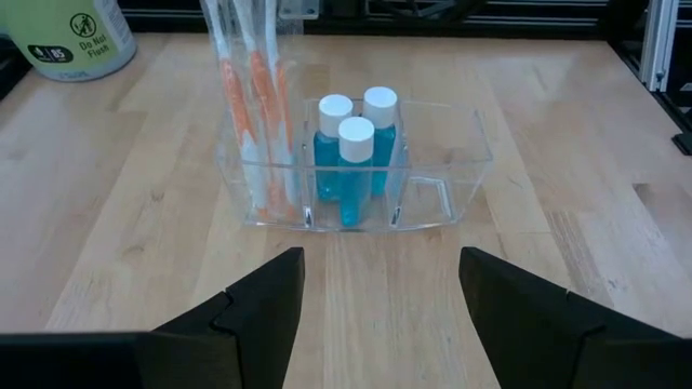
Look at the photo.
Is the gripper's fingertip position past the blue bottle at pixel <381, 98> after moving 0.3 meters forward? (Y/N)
Y

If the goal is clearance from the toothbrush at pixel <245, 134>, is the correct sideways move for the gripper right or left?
right

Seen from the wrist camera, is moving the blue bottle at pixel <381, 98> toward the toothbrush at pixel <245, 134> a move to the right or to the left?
left

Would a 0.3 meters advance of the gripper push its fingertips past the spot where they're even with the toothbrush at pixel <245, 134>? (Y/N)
Y

